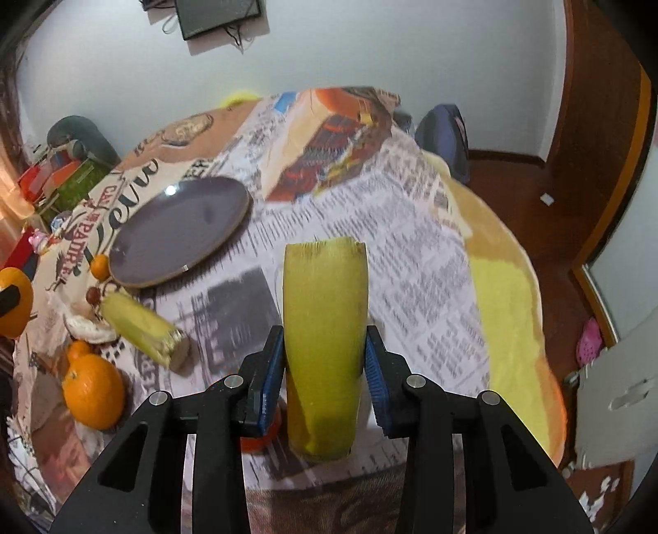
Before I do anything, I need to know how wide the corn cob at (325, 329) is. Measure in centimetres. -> 3.3 centimetres
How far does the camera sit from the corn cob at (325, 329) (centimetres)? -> 9.4 centimetres
